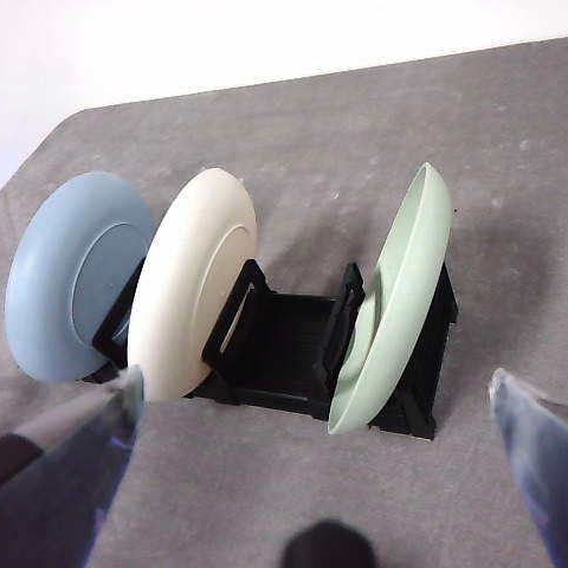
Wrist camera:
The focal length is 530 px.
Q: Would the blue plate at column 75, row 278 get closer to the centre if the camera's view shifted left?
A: Yes
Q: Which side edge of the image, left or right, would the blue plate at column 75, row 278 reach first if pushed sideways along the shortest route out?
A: Left
